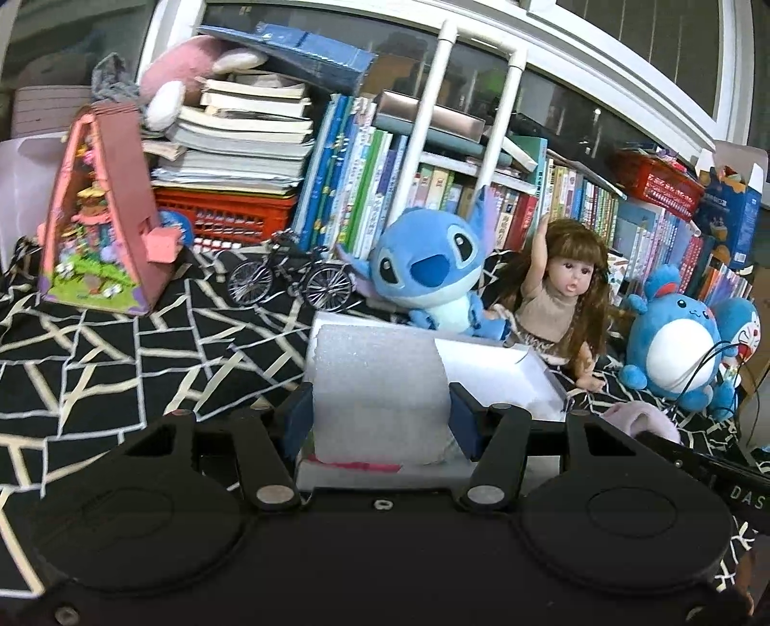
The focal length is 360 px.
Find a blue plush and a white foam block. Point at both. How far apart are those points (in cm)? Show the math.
Blue plush: at (426, 261), depth ~ 40.6 cm
White foam block: at (380, 390), depth ~ 13.7 cm
Difference across the image ~ 9.6 cm
Depth difference = 40.6 - 13.7 = 26.9 cm
Distance = sqrt(difference across the image**2 + depth difference**2) = sqrt(9.6**2 + 26.9**2) = 28.6 cm
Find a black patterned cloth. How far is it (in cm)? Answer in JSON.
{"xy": [84, 379], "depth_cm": 24.0}
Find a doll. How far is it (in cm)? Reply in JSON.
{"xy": [554, 296], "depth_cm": 47.9}
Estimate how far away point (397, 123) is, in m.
0.46
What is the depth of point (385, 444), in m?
0.14
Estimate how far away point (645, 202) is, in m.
0.57
